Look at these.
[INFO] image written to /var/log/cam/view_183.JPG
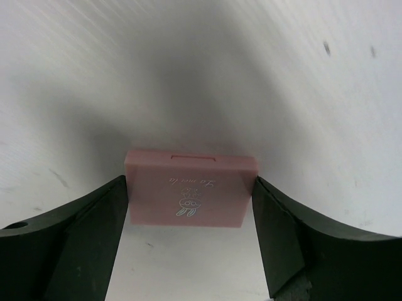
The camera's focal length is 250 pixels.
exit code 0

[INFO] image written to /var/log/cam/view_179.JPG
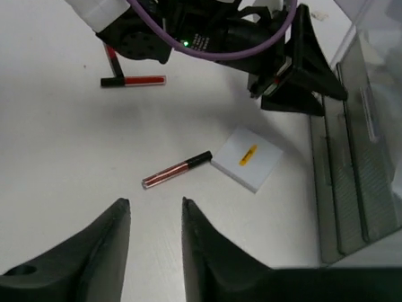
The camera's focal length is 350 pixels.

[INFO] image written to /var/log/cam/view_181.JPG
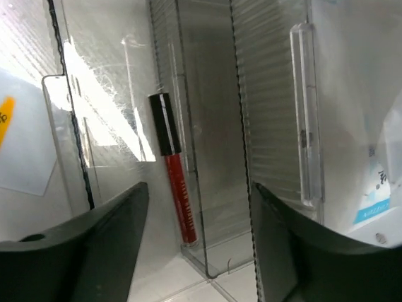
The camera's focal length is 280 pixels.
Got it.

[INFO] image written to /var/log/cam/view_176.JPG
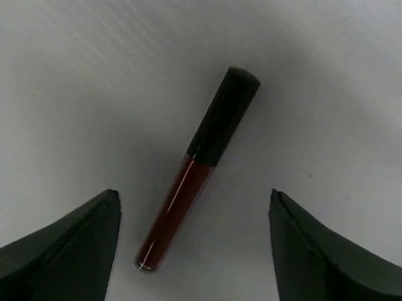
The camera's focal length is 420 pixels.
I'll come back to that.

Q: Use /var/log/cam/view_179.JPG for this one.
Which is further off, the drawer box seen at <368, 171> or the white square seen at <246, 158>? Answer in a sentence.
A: Measured from the camera, the farther of the drawer box seen at <368, 171> and the white square seen at <246, 158> is the white square.
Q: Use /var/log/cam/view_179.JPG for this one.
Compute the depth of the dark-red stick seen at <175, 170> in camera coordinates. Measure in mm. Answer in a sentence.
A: From where the picture was taken, the dark-red stick seen at <175, 170> is about 484mm away.
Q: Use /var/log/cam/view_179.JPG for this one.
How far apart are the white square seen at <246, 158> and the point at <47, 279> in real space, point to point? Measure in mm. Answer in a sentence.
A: The segment joining the white square seen at <246, 158> and the point at <47, 279> has a length of 452mm.
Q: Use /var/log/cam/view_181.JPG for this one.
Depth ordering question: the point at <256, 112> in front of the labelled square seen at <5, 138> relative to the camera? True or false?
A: true
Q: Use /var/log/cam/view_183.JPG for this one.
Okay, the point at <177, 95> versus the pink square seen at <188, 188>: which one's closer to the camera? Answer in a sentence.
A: Depth-wise, of the point at <177, 95> and the pink square seen at <188, 188>, the nearer is the point at <177, 95>.
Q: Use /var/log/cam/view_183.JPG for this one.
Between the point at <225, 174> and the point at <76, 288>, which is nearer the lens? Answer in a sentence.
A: Looking at the point at <76, 288> and the point at <225, 174>, what sits nearer the lens is the point at <76, 288>.
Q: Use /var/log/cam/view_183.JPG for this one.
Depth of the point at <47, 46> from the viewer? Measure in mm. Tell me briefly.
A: The point at <47, 46> sits 107mm from the camera.
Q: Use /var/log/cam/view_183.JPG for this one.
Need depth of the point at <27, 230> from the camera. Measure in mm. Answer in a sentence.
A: Relative to the camera, the point at <27, 230> sits at a depth of 66mm.
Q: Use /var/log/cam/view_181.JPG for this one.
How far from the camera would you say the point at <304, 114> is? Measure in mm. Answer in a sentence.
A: The z-distance from the camera to the point at <304, 114> is 107mm.
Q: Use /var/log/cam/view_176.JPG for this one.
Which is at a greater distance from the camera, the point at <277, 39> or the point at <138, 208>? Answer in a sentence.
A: Of the point at <277, 39> and the point at <138, 208>, the more remote from the camera is the point at <138, 208>.
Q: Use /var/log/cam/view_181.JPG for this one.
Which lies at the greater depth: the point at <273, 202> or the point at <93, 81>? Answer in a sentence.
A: Depth comparison of the point at <273, 202> and the point at <93, 81>: the farther is the point at <93, 81>.
